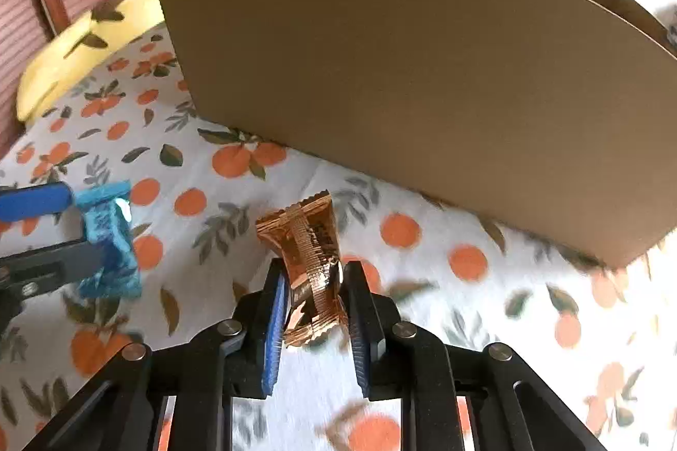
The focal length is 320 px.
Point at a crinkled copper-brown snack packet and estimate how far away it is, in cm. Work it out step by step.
Location: (301, 231)
Edge pixels: (291, 205), (323, 334)
Size in pixels = √((323 − 291)² + (334 − 205)²) = 133 px
True size ≈ 5.2 cm
Distance from the camera = focal length × true size / size in pixels = 320 × 5.2 / 133 = 12.5 cm
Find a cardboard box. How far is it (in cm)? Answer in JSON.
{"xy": [441, 57], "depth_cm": 9.7}
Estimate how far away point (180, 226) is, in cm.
15.6
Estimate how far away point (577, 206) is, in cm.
11.0
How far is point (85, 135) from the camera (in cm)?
20.7
